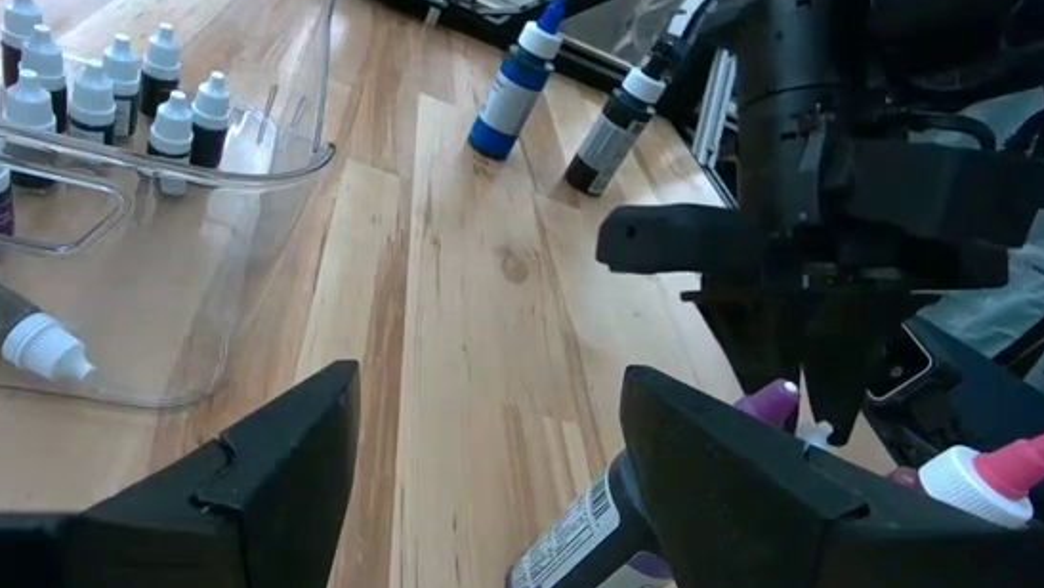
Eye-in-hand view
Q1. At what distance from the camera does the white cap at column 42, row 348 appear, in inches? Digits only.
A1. 7.5

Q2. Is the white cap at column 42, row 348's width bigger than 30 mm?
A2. no

